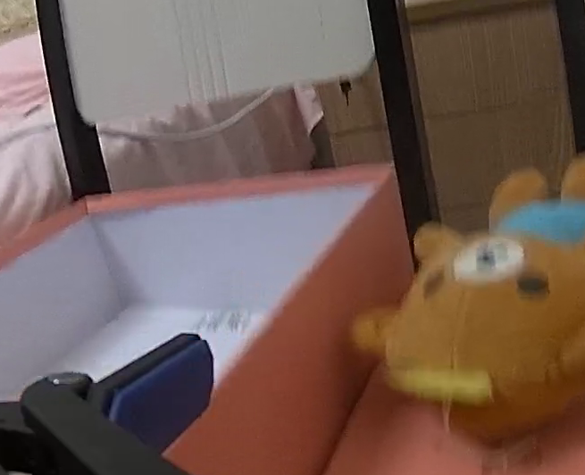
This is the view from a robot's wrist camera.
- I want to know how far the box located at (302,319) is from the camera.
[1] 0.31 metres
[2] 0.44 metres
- [1] 0.31 metres
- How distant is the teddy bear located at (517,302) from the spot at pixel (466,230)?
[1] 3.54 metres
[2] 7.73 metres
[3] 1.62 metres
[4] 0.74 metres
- [4] 0.74 metres
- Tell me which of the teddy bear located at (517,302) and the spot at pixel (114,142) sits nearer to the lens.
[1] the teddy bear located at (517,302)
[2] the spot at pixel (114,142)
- [1] the teddy bear located at (517,302)
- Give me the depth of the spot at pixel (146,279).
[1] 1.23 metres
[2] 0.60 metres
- [2] 0.60 metres
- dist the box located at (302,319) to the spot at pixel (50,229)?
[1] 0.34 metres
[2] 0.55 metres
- [1] 0.34 metres
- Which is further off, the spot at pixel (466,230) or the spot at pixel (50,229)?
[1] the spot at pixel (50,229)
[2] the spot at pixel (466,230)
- [2] the spot at pixel (466,230)
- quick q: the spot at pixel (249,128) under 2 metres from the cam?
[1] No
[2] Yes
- [2] Yes
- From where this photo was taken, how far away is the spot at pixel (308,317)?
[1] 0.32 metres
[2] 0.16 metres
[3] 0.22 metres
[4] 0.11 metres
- [1] 0.32 metres
